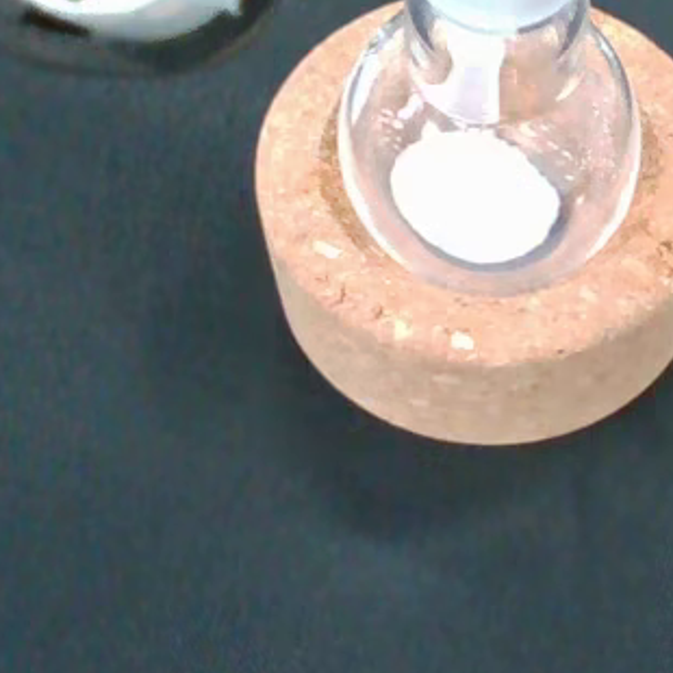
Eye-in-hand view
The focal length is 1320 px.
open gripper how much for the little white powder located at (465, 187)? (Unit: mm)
around 25 millimeters
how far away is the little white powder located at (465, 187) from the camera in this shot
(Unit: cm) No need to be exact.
around 21 centimeters
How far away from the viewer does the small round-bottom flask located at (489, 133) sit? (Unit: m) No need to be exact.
around 0.20 meters
